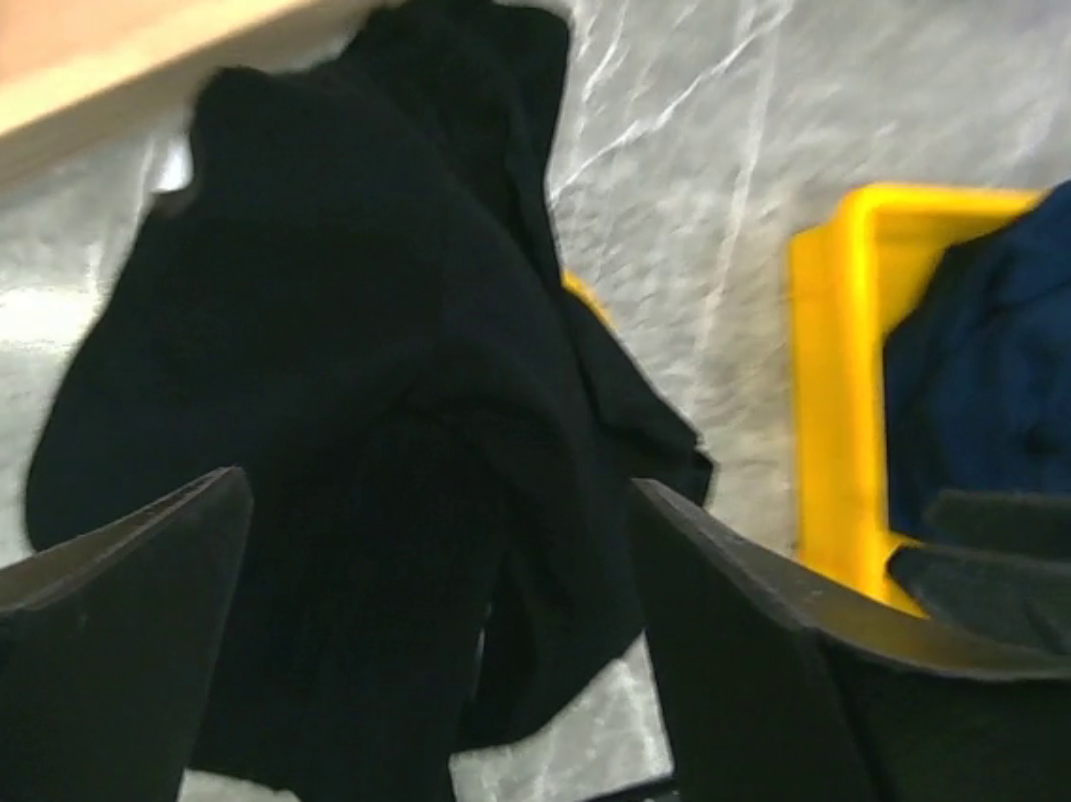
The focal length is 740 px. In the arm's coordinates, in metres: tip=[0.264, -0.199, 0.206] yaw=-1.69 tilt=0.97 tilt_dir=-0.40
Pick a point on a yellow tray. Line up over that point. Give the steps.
Yellow tray: pixel (864, 266)
Going straight down, the gripper lands at: (333, 465)
Error right in the image ~ 0.269 m
Error up in the image ~ 0.096 m
Image right, in the arm's axes = (cos(yaw), sin(yaw)) = (cos(-1.69), sin(-1.69)) = (-0.119, -0.993)
Image up, in the arm's axes = (-sin(yaw), cos(yaw)) = (0.993, -0.119)
Move = error right * image right + error up * image up = 0.269 * (-0.119, -0.993) + 0.096 * (0.993, -0.119) = (0.063, -0.279) m
New position = tip + move = (0.264, -0.199) + (0.063, -0.279) = (0.327, -0.478) m
Distance to move = sqrt(0.063**2 + (-0.279)**2) = 0.286 m
Lined up before the move (within 0.02 m)? 0.286 >= 0.02, so no
